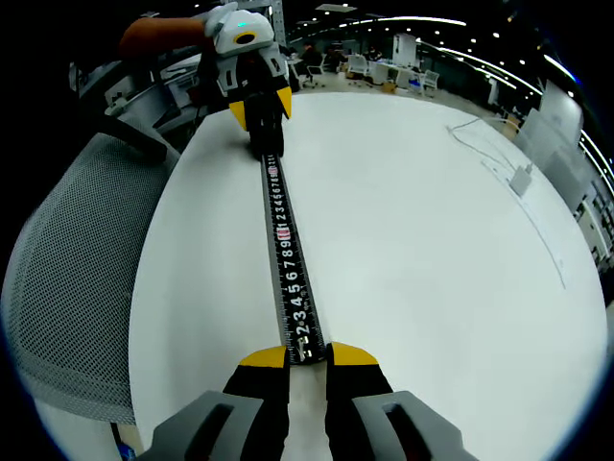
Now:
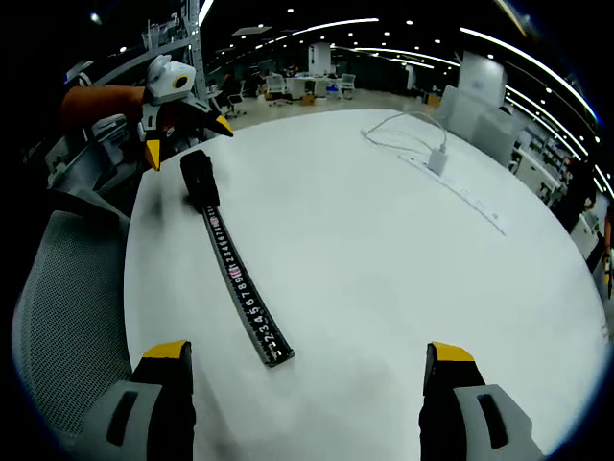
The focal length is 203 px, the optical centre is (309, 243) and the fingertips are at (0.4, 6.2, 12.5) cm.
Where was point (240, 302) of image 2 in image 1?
[279, 271]
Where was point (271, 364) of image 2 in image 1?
[294, 364]
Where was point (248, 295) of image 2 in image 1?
[292, 267]
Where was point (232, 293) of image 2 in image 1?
[272, 256]
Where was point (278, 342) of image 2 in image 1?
[312, 339]
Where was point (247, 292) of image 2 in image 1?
[291, 262]
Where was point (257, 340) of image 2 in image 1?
[286, 328]
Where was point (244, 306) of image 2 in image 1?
[282, 279]
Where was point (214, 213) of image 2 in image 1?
[274, 163]
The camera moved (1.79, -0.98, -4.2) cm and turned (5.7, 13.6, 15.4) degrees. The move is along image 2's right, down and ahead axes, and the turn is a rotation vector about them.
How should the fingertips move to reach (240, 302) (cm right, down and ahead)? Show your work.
Same point in image 1: (279, 271)
Lens distortion: small
Corrected for the turn = (279, 271) rotated by (-5.7, -13.6, -15.4) degrees = (239, 309)
Parallax in y = 309 - 302 = 7 px, too small to triangulate
Depth by eye ≈ 17.3 cm
Right of the camera ≈ -6.3 cm
Down from the camera ≈ 5.3 cm
From the fingertips = (right, down, depth) - fingertips = (-6.3, 5.3, 17.3) - (0.4, 6.2, 12.5) = (-6.7, -0.9, 4.8) cm
Between the fingers? no
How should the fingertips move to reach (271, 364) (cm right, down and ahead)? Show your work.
Same point in image 1: (294, 364)
Lens distortion: too large to triangulate
Depth by eye ≈ 14.3 cm
Right of the camera ≈ -3.1 cm
Down from the camera ≈ 9.8 cm
From the fingertips = (right, down, depth) - fingertips = (-3.1, 9.8, 14.3) - (0.4, 6.2, 12.5) = (-3.5, 3.6, 1.8) cm
Between the fingers? no
